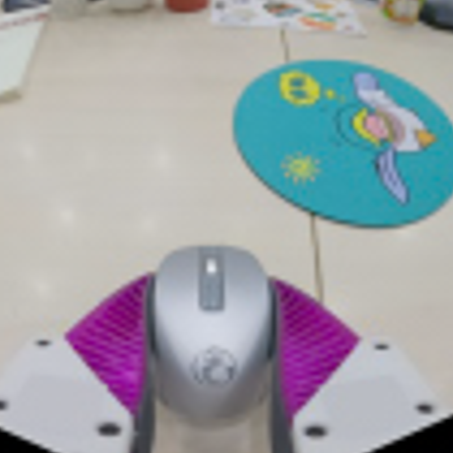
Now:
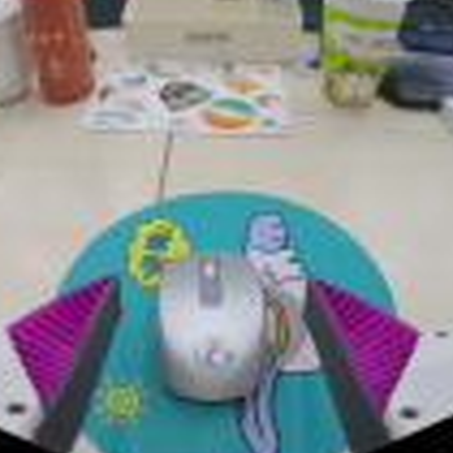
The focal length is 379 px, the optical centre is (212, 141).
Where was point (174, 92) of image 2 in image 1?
[274, 7]
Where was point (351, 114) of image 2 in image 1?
[403, 27]
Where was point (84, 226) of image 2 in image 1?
[239, 77]
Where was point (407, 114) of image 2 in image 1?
[440, 33]
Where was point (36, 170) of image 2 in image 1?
[184, 49]
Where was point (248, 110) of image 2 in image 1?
[331, 20]
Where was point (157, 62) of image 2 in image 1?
out of view
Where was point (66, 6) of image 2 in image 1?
out of view
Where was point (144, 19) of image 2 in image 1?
out of view
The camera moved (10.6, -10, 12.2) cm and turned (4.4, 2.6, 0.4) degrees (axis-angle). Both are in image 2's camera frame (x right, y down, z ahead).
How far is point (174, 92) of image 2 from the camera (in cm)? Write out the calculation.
In image 1: (274, 7)
Lens distortion: too large to triangulate
Depth ≈ 41.3 cm
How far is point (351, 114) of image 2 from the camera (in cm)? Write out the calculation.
In image 1: (403, 27)
Lens distortion: too large to triangulate
Depth ≈ 38.6 cm
